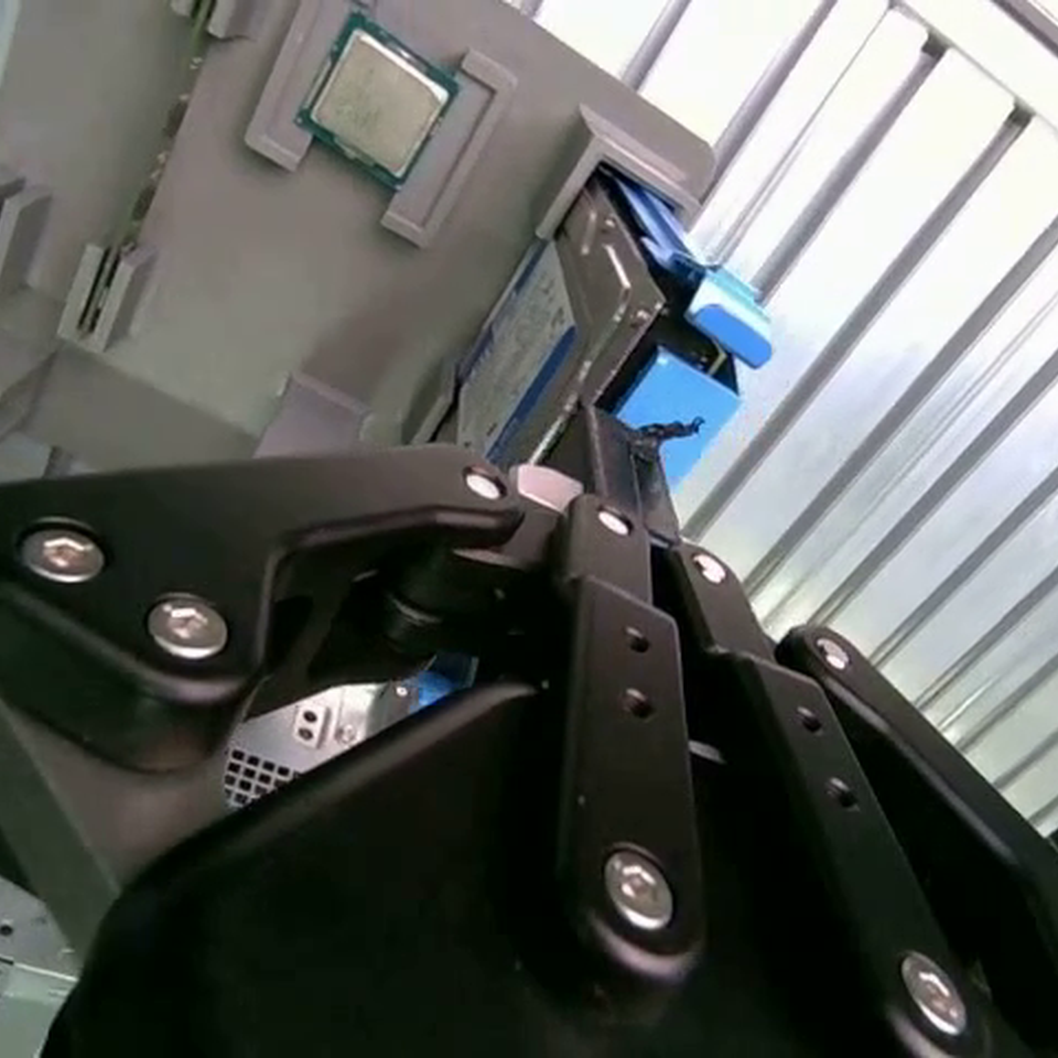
[request] Can you estimate how wide the processor chip actually is? Tell me briefly.
[reply] Approximately 3.5 centimetres.
